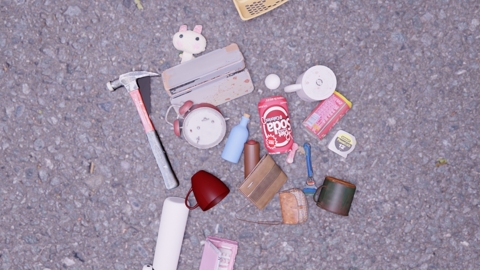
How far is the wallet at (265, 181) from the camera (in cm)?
89.2
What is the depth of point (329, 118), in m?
0.858
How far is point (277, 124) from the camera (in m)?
0.852
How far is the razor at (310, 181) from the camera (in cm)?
92.3
